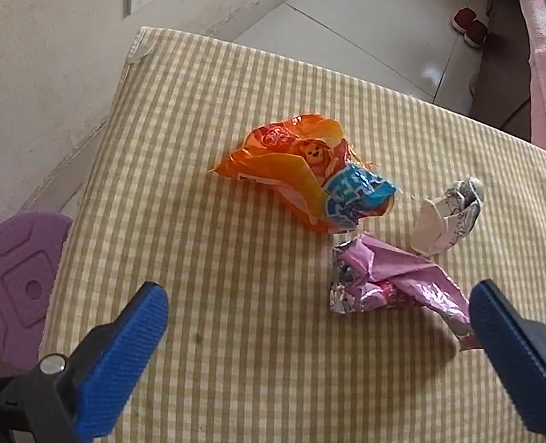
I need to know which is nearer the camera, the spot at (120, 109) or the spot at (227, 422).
The spot at (227, 422)

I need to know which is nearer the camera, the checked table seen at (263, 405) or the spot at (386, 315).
The checked table seen at (263, 405)

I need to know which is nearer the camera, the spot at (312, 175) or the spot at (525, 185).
The spot at (312, 175)

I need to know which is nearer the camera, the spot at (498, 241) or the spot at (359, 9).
The spot at (498, 241)

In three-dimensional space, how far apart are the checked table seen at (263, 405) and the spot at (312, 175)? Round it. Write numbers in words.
Seventeen centimetres

